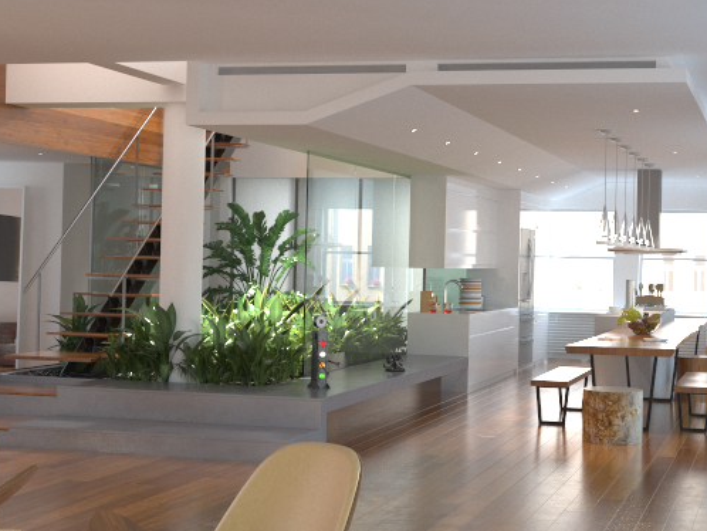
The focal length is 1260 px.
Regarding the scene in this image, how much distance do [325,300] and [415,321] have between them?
2.45 m

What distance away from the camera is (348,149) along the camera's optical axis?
10.4 m

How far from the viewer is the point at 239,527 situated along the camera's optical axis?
4.31m

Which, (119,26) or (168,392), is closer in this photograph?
(119,26)

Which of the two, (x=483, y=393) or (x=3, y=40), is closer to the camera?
(x=3, y=40)

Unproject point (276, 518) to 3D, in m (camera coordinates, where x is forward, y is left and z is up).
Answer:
(4.28, 0.25, -0.85)

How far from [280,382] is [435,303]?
147 inches

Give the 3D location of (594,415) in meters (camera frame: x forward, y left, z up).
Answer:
(9.48, -1.83, -1.14)

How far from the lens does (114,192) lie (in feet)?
41.0

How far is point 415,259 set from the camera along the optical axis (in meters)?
13.3

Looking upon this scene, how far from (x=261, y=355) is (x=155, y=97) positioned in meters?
2.21

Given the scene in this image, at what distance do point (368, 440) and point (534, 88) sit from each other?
3.00m

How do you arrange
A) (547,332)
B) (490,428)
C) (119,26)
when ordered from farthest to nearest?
1. (547,332)
2. (490,428)
3. (119,26)

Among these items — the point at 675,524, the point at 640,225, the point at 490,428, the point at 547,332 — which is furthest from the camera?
the point at 547,332

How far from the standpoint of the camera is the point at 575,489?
757 centimetres

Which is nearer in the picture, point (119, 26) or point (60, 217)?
point (119, 26)

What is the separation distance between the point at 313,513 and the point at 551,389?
9536mm

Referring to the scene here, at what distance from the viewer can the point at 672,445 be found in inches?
371

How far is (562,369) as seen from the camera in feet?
37.7

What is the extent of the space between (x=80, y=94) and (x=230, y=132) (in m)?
1.73

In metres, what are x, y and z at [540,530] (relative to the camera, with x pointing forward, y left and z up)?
(6.41, -0.96, -1.36)

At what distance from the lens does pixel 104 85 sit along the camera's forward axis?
10309 millimetres

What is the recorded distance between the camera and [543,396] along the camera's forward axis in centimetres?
1275
